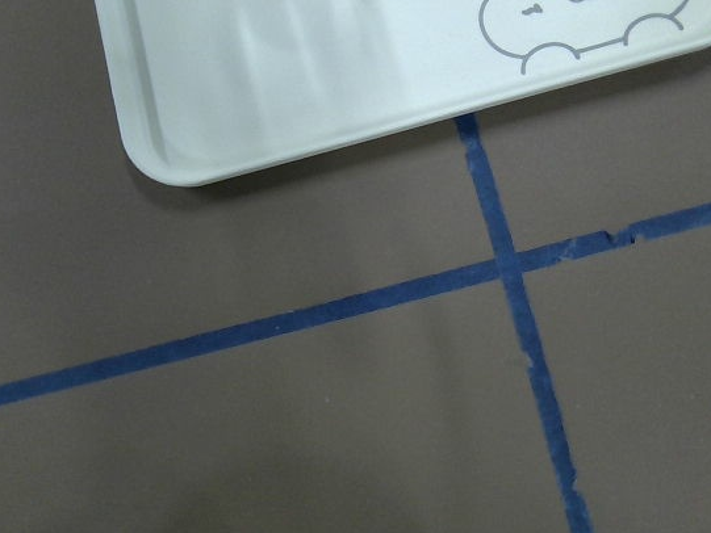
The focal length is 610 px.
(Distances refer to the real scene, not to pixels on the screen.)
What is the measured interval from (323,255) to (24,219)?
0.16 meters

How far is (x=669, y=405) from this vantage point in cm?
27.4

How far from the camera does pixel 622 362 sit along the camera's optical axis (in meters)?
0.28

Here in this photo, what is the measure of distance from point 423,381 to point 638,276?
111 mm

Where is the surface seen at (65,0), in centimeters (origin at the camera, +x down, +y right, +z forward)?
(-14.2, -15.4, 32.2)

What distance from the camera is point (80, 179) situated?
31.3 cm

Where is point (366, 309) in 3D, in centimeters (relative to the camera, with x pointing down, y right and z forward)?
(2.0, 0.5, 29.2)

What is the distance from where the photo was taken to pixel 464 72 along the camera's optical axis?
0.29m

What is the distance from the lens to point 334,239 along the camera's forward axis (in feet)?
0.97

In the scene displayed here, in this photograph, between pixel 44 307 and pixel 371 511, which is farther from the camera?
pixel 44 307

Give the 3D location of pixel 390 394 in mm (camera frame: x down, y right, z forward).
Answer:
(60, 17, 288)

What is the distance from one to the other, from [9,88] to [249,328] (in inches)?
7.16

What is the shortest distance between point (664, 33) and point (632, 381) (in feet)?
0.54

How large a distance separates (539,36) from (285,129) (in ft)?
0.43

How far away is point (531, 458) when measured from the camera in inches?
10.97

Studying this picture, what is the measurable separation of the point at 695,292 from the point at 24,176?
0.34 metres

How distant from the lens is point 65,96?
0.32 meters

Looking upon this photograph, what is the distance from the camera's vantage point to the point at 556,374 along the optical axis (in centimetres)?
28.0

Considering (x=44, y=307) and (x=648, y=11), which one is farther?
(x=44, y=307)

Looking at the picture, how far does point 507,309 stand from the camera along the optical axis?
28.5 centimetres
